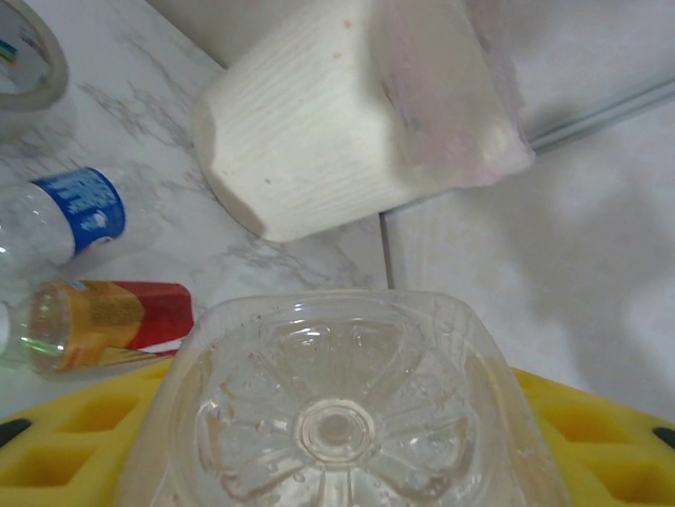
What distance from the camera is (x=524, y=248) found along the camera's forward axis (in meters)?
0.688

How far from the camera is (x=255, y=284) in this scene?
466mm

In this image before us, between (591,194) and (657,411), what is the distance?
1.057 feet

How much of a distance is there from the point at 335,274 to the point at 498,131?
13.49 inches

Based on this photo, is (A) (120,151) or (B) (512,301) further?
(B) (512,301)

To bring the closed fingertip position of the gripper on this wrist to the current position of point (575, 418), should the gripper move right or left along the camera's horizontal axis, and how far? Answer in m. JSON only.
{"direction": "right", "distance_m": 0.040}

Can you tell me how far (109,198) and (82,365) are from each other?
0.111 meters

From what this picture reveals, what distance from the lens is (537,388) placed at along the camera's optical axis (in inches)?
3.04

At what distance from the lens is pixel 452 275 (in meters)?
0.748

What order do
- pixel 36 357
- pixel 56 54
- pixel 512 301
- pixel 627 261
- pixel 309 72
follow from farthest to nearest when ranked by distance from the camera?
pixel 512 301
pixel 627 261
pixel 309 72
pixel 56 54
pixel 36 357

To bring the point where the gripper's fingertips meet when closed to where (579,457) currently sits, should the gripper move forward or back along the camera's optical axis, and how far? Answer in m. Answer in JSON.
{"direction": "back", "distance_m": 0.038}

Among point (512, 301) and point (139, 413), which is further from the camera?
point (512, 301)

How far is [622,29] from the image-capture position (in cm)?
54.4

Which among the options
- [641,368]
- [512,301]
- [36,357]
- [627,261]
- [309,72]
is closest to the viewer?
[36,357]

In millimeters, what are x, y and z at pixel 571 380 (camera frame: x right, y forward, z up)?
(336, 584, -184)

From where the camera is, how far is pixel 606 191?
25.24 inches

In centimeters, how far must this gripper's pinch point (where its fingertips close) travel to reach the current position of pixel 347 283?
54.6

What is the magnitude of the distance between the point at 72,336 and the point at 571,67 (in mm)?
686

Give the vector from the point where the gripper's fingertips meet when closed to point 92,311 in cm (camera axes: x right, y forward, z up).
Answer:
(-15.0, 15.4, -0.6)

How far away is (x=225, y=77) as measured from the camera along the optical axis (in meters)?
0.444

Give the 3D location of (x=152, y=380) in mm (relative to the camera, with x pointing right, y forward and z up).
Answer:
(-36, 80, -25)

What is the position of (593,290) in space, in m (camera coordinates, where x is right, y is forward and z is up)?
(0.381, 0.606, -0.058)

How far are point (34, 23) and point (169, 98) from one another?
0.158 meters

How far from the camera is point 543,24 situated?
1.740 ft

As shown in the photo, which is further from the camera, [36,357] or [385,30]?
[385,30]

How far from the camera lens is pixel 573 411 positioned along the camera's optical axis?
7.0 cm

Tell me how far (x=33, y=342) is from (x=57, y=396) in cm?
6.1
